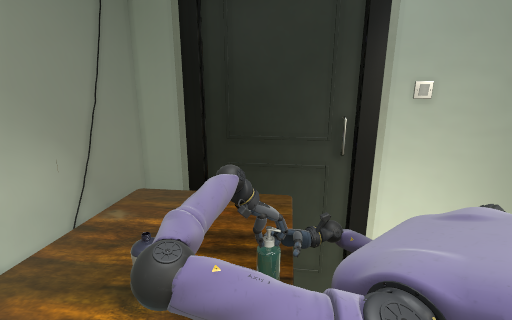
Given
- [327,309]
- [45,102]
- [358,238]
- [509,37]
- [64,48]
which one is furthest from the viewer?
[509,37]

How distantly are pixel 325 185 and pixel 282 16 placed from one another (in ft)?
3.061

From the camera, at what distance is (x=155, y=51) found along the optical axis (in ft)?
4.790

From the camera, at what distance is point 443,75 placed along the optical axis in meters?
1.317

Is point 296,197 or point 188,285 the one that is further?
point 296,197

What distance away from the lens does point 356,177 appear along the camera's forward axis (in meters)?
1.478

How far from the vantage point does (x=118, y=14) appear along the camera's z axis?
1.349 metres

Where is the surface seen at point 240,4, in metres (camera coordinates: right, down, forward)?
(-0.080, -0.798, 1.380)

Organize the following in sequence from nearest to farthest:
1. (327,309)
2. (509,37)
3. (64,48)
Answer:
(327,309) < (64,48) < (509,37)

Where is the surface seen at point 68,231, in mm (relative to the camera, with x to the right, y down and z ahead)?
(-755, 288, 1082)

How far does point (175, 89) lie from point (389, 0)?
115.5 cm

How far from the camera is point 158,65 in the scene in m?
1.476

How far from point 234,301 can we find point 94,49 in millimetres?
1289

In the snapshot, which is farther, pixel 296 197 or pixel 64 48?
pixel 296 197

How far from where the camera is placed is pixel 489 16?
4.056ft

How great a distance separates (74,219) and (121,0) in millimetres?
1091

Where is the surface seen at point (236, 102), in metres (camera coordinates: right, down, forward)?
(-0.109, -0.321, 1.502)

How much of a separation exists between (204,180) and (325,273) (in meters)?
0.953

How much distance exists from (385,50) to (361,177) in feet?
2.142

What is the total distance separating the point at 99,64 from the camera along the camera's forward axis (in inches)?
48.30

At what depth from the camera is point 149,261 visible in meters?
0.349

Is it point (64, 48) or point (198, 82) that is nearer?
point (64, 48)

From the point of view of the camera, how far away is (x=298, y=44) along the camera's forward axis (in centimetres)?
139.2
